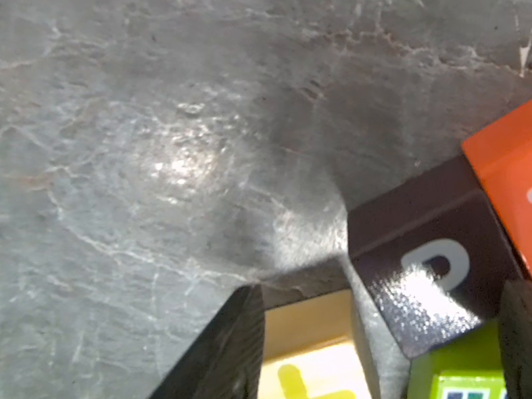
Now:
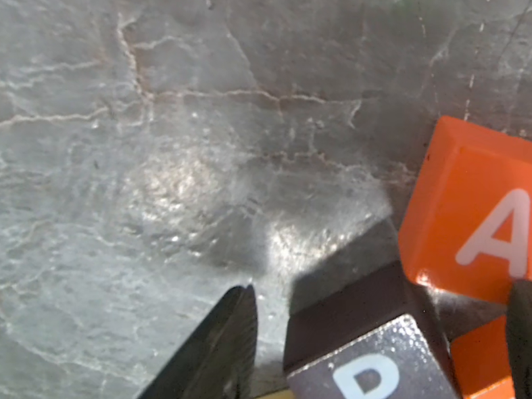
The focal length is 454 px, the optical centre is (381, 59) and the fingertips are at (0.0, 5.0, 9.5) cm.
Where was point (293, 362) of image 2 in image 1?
[359, 247]
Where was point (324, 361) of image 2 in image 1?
[392, 246]
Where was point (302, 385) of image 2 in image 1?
[368, 271]
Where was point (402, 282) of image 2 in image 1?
[469, 174]
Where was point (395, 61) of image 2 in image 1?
out of view
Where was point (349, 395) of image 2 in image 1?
[417, 283]
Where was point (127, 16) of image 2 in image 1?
out of view
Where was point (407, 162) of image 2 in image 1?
[477, 46]
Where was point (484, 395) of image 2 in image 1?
out of view
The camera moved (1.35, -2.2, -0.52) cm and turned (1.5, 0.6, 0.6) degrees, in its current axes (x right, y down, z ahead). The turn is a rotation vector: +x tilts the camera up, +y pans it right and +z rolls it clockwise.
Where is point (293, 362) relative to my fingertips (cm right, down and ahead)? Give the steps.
In image 1: (359, 247)
Lens distortion: small
Corrected for the turn = (359, 247) rotated by (-1.5, -0.6, -0.6) degrees = (356, 261)
Parallax in y = 261 - 362 = -101 px
Pixels from centre = 261 - 59 = 202 px
Depth = (focal length × move down - pixels from centre × move ahead) / parallax = (454 × (-2.2) - 202 × (-0.52)) / (-101) = (-998.8 - (-105.04)) / (-101) = -893.76 / (-101) = 8.8 cm
Right of the camera ≈ -1.7 cm
Down from the camera ≈ 5.5 cm
Offset = (right, down, depth) - fingertips = (-1.7, 5.5, 8.8) - (0.0, 5.0, 9.5) = (-1.7, 0.5, -0.7) cm
Between the fingers? yes
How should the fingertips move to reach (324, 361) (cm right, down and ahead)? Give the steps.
In image 1: (392, 246)
Lens distortion: small
Corrected for the turn = (392, 246) rotated by (-1.5, -0.6, -0.6) degrees = (389, 260)
Parallax in y = 260 - 361 = -101 px
Pixels from centre = 260 - 59 = 201 px
Depth = (focal length × move down - pixels from centre × move ahead) / parallax = (454 × (-2.2) - 201 × (-0.52)) / (-101) = (-998.8 - (-104.52)) / (-101) = -894.28 / (-101) = 8.9 cm
Right of the camera ≈ -1.1 cm
Down from the camera ≈ 5.5 cm
Offset = (right, down, depth) - fingertips = (-1.1, 5.5, 8.9) - (0.0, 5.0, 9.5) = (-1.1, 0.5, -0.6) cm
Between the fingers? yes
